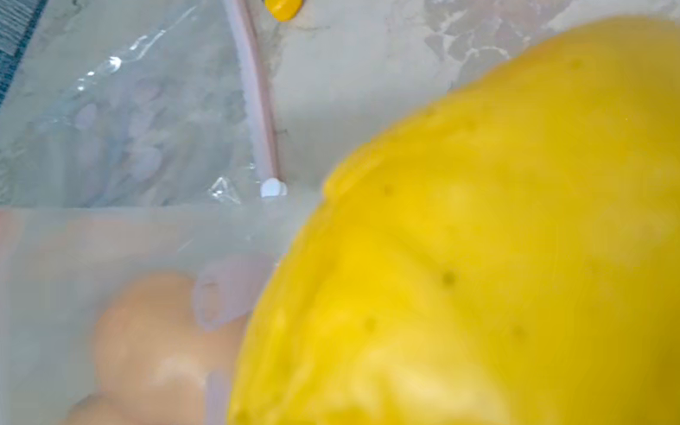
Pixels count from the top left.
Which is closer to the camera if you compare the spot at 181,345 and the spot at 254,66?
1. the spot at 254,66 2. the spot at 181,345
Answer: 2.
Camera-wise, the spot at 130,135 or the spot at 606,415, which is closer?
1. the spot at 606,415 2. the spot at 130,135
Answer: 1.
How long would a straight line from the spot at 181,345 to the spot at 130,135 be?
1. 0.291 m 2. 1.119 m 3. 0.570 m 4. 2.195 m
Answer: 1.
